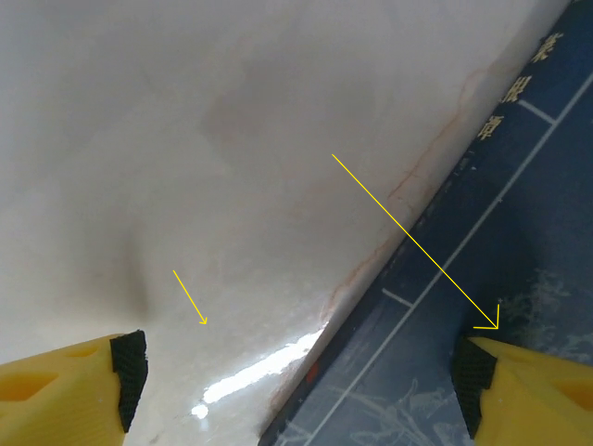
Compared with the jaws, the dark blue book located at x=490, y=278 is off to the right.
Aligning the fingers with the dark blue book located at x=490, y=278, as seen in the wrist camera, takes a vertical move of 2cm up.
